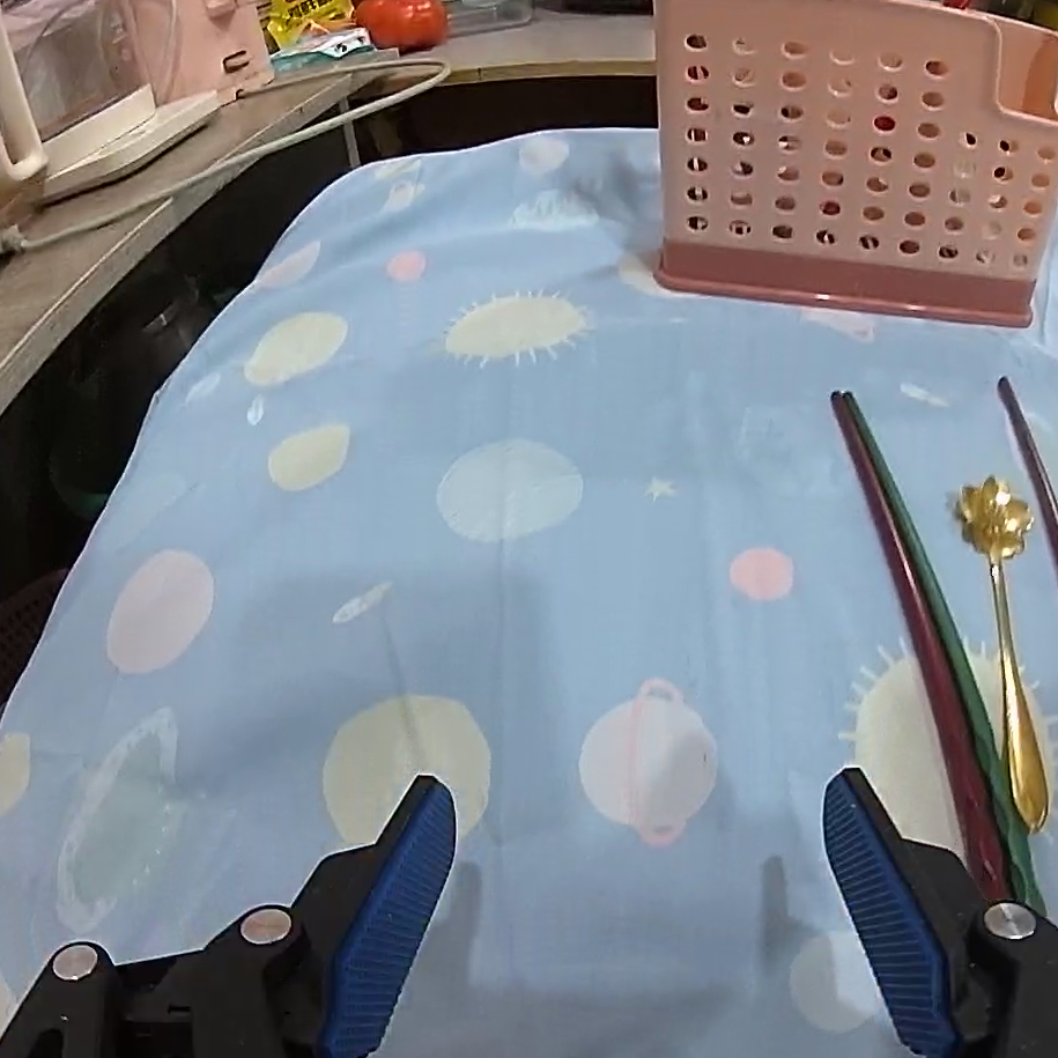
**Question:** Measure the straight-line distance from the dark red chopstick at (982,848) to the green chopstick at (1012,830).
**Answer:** Just about 0.4 inches.

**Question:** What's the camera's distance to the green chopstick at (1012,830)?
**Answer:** The depth is 6.2 inches.

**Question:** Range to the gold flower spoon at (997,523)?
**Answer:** The camera is 8.3 inches from the gold flower spoon at (997,523).

